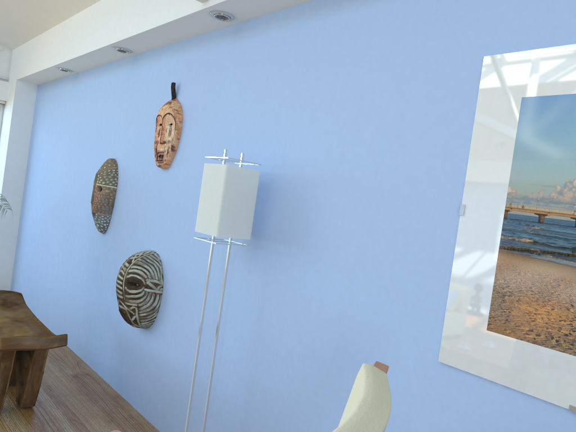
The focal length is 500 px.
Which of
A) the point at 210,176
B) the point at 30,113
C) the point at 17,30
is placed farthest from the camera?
the point at 30,113

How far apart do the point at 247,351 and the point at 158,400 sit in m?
0.87

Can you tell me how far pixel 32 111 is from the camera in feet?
17.1

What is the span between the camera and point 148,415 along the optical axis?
9.28ft

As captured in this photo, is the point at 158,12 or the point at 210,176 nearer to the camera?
the point at 210,176

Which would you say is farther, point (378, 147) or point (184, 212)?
point (184, 212)

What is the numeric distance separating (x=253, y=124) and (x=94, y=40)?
183cm

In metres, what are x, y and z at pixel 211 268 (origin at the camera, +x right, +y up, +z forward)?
(-0.38, -0.26, 2.50)

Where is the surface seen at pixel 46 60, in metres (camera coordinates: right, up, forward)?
(-2.09, 1.35, 4.32)

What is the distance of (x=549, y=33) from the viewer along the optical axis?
138 cm

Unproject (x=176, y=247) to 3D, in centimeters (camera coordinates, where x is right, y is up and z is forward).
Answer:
(-62, -18, 278)

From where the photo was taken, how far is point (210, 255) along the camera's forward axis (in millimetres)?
2140

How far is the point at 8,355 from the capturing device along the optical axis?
2.57 metres

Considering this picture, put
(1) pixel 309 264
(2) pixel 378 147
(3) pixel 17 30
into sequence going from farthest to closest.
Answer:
(3) pixel 17 30, (1) pixel 309 264, (2) pixel 378 147

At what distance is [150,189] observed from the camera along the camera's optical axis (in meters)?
3.08

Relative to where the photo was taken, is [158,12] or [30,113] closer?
[158,12]

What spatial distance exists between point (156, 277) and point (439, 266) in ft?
5.80

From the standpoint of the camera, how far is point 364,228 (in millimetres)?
1797

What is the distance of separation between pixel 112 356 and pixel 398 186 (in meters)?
2.40

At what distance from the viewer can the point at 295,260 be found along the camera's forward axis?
205cm

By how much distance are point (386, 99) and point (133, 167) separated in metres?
2.04

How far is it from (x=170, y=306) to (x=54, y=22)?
286 cm

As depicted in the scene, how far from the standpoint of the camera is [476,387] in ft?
4.72
